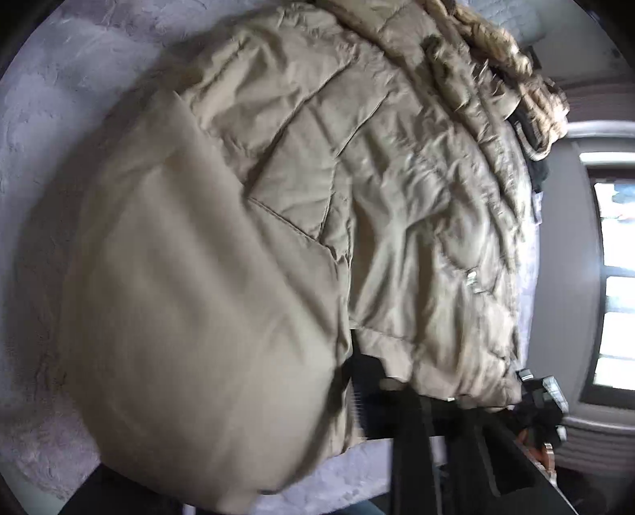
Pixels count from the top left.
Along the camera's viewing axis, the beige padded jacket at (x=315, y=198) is 0.118 m out.
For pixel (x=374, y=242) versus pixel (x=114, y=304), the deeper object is pixel (x=374, y=242).
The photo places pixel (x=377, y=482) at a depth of 0.139 m.
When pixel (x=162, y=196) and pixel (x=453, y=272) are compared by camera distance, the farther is pixel (x=453, y=272).
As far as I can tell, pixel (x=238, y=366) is 0.084 m from the camera.
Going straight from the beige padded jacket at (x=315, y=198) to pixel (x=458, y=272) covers 0.141 m.
